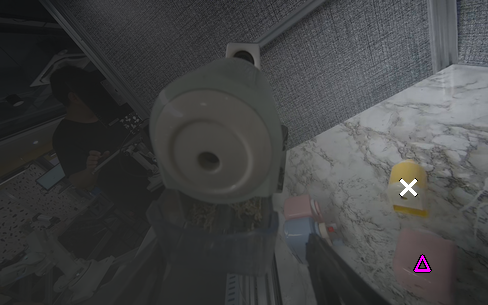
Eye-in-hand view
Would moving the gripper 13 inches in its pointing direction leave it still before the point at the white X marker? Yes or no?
no
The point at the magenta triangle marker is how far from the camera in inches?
8.8 inches
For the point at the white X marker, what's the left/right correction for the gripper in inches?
11.5 inches to the right
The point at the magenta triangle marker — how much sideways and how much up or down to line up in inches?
9.5 inches to the right, then 5.5 inches down
